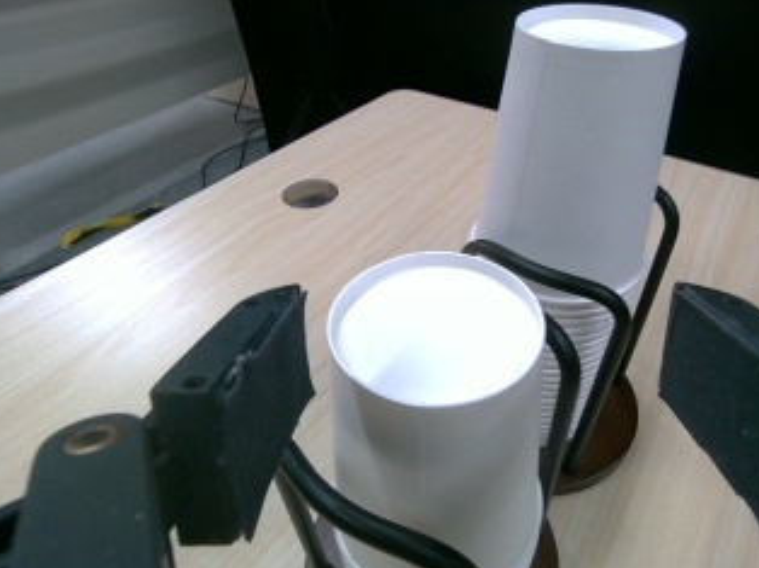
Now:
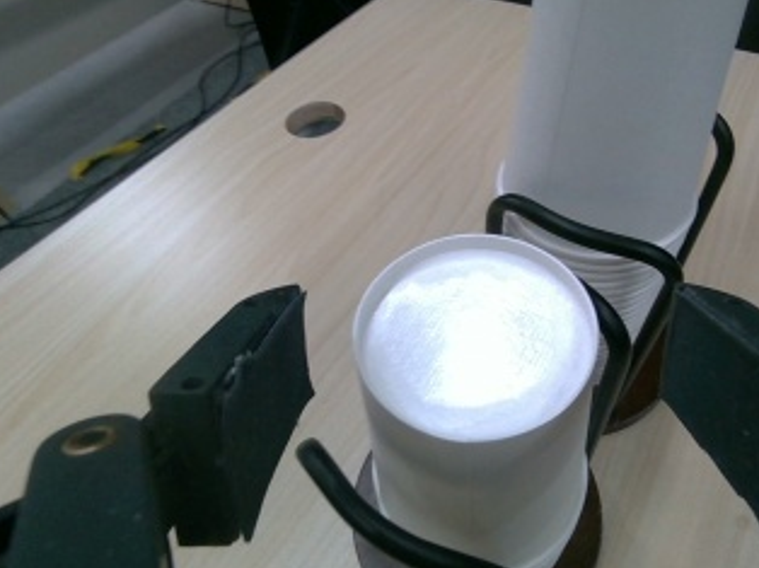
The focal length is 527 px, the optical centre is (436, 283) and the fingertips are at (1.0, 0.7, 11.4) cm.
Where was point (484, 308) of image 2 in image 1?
[449, 308]
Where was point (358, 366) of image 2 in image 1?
[329, 348]
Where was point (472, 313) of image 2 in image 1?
[438, 311]
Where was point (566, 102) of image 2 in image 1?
[529, 158]
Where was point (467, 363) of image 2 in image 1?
[429, 350]
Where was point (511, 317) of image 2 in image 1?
[472, 317]
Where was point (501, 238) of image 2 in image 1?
[465, 256]
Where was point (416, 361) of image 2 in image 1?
[384, 345]
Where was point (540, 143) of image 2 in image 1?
[507, 196]
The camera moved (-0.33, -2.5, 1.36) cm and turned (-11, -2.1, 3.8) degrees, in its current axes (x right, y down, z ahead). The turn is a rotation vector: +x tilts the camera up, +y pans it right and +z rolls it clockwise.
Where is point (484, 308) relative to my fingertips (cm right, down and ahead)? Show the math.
Same point in image 1: (449, 308)
Lens distortion: small
With the camera's turn undone = (449, 308) rotated by (11, 2.1, -3.8) degrees = (467, 205)
Parallax in y = 205 - 308 = -103 px
Pixels from centre = 205 - 283 = -78 px
Depth = (focal length * move down - pixels from centre * move ahead) / parallax = (527 * (-2.5) - (-78) * 1.36) / (-103) = (-1317.5 - (-106.08)) / (-103) = -1211.42 / (-103) = 11.8 cm
Right of the camera = (x - centre x) * depth / focal length = (484 - 436) * 11.8 / 527 = 1.1 cm
Down from the camera = (y - centre y) * depth / focal length = (308 - 283) * 11.8 / 527 = 0.6 cm
From the fingertips = (right, down, depth) - fingertips = (1.1, 0.6, 11.8) - (1.0, 0.7, 11.4) = (0.1, -0.1, 0.4) cm
Would closing now pinch that exact spot? yes
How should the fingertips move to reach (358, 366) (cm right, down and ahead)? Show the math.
Same point in image 1: (329, 348)
Lens distortion: small
With the camera's turn undone = (329, 348) rotated by (11, 2.1, -3.8) degrees = (351, 253)
Parallax in y = 253 - 366 = -113 px
Pixels from centre = 253 - 283 = -30 px
Depth = (focal length * move down - pixels from centre * move ahead) / parallax = (527 * (-2.5) - (-30) * 1.36) / (-113) = (-1317.5 - (-40.8)) / (-113) = -1276.7 / (-113) = 11.3 cm
Right of the camera = (x - centre x) * depth / focal length = (358 - 436) * 11.3 / 527 = -1.7 cm
Down from the camera = (y - centre y) * depth / focal length = (366 - 283) * 11.3 / 527 = 1.8 cm
From the fingertips = (right, down, depth) - fingertips = (-1.7, 1.8, 11.3) - (1.0, 0.7, 11.4) = (-2.7, 1.1, -0.1) cm
Would closing now pinch that exact spot? maybe
